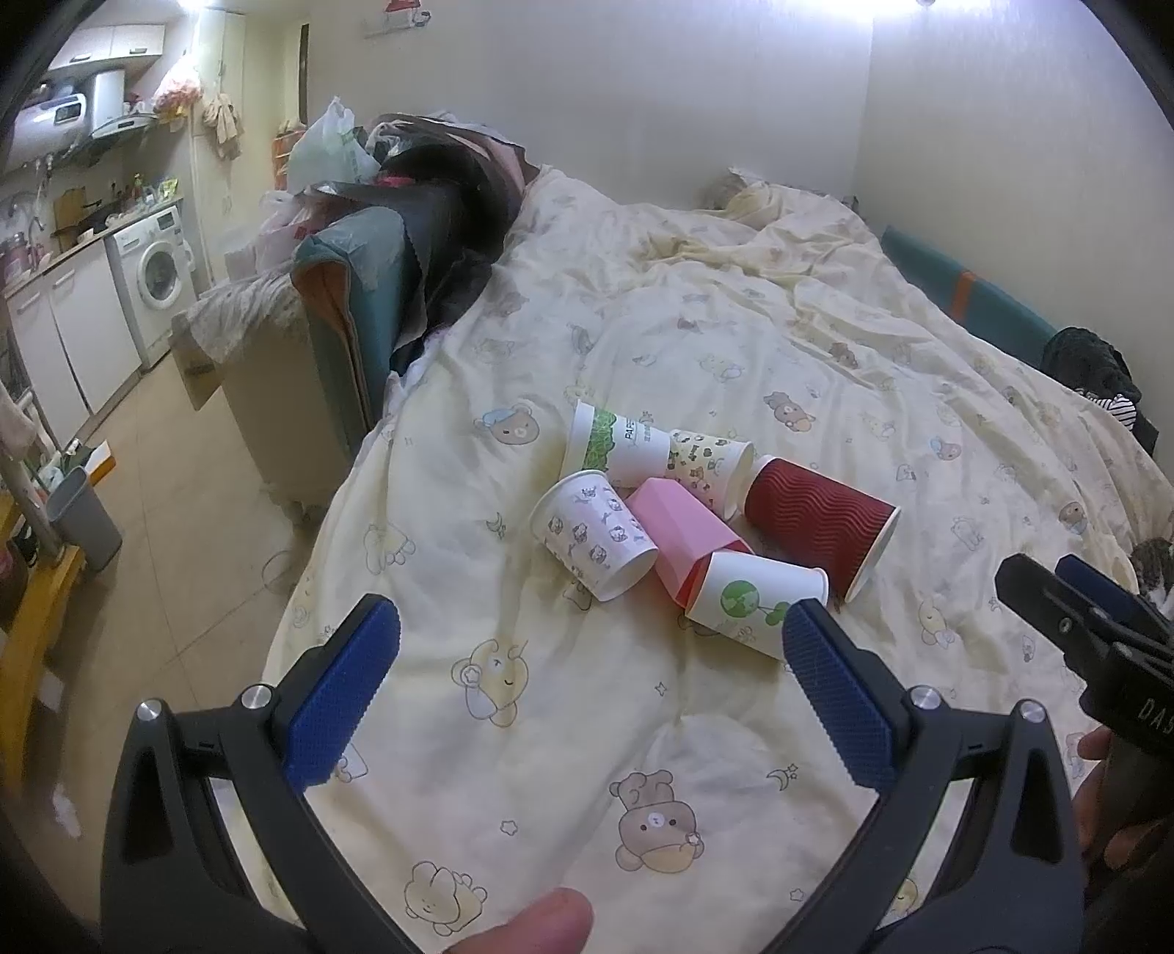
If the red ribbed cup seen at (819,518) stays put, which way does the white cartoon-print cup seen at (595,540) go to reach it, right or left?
right
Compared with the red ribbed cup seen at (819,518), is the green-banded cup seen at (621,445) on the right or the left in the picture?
left
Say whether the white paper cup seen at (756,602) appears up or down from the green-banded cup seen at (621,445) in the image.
down
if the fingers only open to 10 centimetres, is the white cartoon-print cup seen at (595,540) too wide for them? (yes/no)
No
